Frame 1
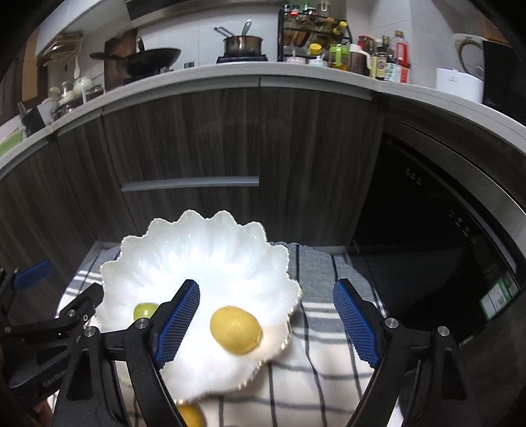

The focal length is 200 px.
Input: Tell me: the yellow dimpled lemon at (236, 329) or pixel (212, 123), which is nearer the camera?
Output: The yellow dimpled lemon at (236, 329) is closest.
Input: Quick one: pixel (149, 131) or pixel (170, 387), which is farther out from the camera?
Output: Pixel (149, 131) is the more distant one.
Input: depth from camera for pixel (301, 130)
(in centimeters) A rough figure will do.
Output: Looks like 58 cm.
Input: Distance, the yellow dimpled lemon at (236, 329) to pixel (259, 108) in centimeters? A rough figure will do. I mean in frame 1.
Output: About 57 cm.
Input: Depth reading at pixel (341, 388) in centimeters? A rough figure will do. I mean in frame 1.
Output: It's 18 cm away.
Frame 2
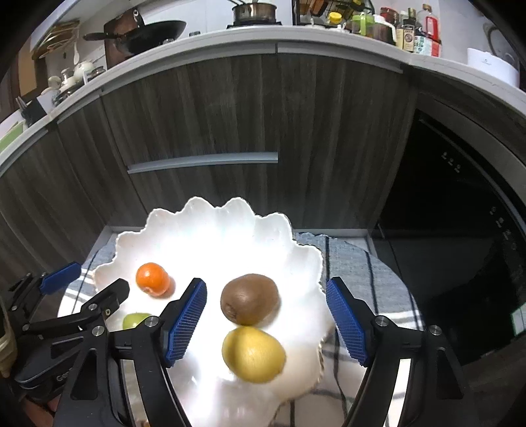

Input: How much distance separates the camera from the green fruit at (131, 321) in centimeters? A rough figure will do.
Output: 16 cm from the camera.
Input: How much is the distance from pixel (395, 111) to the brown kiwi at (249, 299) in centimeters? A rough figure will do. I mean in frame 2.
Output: Close to 63 cm.
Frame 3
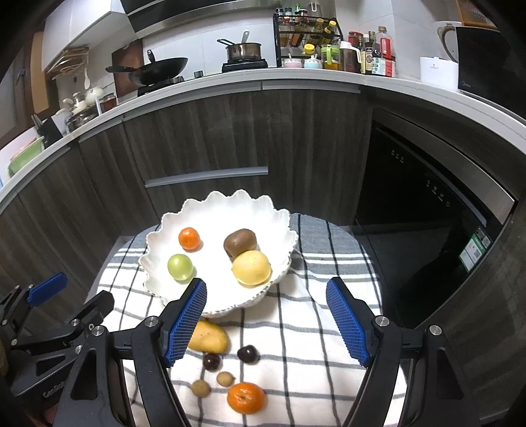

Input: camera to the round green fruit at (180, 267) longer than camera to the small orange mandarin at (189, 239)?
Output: Nope
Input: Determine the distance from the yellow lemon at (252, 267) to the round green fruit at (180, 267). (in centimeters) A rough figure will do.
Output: Roughly 13 cm in a straight line.
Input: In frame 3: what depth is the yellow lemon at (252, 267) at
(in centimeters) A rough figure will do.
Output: About 30 cm.
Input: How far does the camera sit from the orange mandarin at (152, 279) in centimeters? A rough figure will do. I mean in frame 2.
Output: Estimated at 21 cm.
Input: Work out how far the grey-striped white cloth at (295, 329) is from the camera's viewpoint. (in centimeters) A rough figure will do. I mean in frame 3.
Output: Depth: 27 cm.
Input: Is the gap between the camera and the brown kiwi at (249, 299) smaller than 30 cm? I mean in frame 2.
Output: Yep
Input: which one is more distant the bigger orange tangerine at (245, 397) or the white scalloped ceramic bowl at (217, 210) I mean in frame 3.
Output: The white scalloped ceramic bowl, by depth.
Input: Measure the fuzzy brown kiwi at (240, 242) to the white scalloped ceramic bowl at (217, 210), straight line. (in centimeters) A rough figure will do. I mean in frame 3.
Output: I'd say 13 cm.
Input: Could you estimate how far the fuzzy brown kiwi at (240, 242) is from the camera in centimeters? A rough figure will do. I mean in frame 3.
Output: 34 cm or so.
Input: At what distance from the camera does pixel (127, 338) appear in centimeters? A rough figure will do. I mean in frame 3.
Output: 6 cm from the camera.
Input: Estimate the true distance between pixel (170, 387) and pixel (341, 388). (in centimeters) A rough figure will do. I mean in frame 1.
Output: 20 cm
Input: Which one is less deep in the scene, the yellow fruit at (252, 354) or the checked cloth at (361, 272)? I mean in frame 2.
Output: The nearer one is the yellow fruit.
